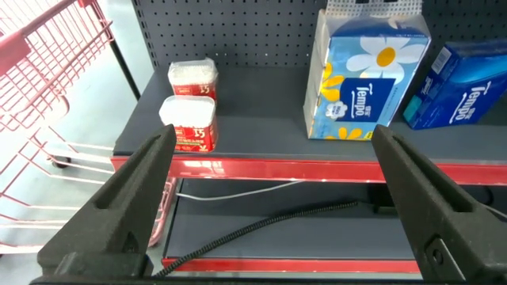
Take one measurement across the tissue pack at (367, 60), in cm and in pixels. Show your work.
True size ≈ 21.8 cm
Edges: (362, 140), (371, 16)
Apparent size = sqrt((371 - 362)^2 + (140 - 16)^2) = 124 px
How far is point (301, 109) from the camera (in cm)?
57.3
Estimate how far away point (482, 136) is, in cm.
52.6
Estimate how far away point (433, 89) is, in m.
0.473
